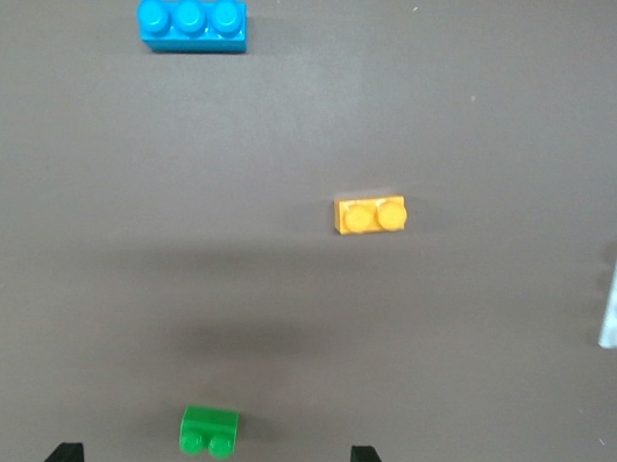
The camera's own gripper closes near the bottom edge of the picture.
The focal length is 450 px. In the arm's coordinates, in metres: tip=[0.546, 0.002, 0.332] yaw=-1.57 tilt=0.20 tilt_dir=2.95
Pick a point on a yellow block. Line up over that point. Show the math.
Yellow block: at (373, 214)
Where the gripper would land: (250, 254)
Error right in the image ≈ 0.120 m
Error up in the image ≈ 0.046 m
Image right, in the arm's axes = (cos(yaw), sin(yaw)) = (cos(-1.57), sin(-1.57)) = (0.001, -1.000)
Image up, in the arm's axes = (-sin(yaw), cos(yaw)) = (1.000, 0.001)
Move = error right × image right + error up × image up = 0.120 × (0.001, -1.000) + 0.046 × (1.000, 0.001) = (0.046, -0.120) m
Target = tip + move = (0.546, 0.002) + (0.046, -0.120) = (0.592, -0.118) m
Length of the move = √(0.046² + (-0.120)²) = 0.129 m
Lined up to begin with (within 0.02 m)? 0.129 ≥ 0.02, so no
